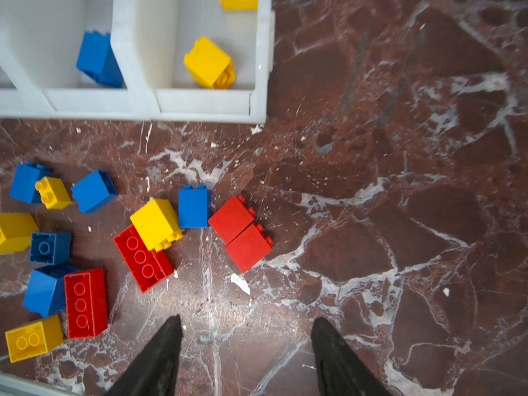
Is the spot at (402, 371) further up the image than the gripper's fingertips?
No.
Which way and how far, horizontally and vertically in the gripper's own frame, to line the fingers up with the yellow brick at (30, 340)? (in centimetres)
Move 23.9 centimetres left and 15.4 centimetres down.
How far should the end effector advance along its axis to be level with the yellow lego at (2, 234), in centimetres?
Still 13.3 centimetres.
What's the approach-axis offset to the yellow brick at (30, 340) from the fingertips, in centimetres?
9.0 centimetres along the approach axis.
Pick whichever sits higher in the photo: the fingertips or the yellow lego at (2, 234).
The yellow lego at (2, 234) is higher in the photo.
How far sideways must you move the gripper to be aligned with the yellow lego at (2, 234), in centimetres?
I'd say 26.3 centimetres left.
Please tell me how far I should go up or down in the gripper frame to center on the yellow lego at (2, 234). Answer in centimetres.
The gripper should go 5.1 centimetres down.
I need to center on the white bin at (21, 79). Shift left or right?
Left, no doubt.
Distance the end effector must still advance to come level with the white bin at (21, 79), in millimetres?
It's 178 millimetres.
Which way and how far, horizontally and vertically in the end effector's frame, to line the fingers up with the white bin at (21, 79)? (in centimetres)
The gripper should go 21.9 centimetres left and 8.8 centimetres up.
